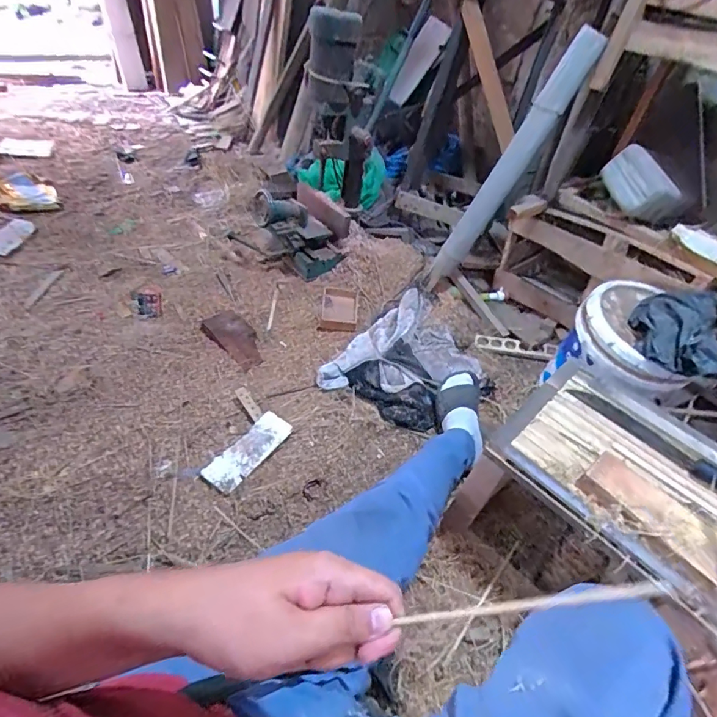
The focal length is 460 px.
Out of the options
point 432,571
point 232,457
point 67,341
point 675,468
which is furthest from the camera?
point 67,341

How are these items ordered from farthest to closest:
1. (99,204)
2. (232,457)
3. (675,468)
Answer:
(99,204) → (232,457) → (675,468)

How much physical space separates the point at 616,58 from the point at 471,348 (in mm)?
839

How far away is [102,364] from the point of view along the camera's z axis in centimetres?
118.9

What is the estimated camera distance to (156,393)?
1.165 metres

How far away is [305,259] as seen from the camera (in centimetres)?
154.4

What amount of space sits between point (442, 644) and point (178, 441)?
69.9 cm

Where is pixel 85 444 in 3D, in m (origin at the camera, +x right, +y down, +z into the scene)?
(-0.621, 0.196, 1.039)

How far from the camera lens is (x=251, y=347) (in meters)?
1.326

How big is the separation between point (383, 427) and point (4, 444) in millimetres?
855

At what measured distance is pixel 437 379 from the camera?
1.311m

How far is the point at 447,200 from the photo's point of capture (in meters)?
2.209

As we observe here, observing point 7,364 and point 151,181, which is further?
point 151,181

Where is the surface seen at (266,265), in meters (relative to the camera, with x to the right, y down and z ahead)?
(-0.326, -0.330, 1.619)

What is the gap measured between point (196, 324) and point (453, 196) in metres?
1.428

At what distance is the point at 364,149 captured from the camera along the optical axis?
4.665 ft

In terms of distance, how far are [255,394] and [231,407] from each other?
77 mm

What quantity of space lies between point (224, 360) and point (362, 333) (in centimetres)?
41.0

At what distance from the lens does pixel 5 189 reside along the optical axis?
5.333 ft

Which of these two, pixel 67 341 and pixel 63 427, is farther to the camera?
pixel 67 341

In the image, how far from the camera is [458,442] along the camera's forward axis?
1.035 m

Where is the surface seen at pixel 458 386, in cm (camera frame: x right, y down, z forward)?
(26.8, 7.5, 122.8)

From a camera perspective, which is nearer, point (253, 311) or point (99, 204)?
point (253, 311)
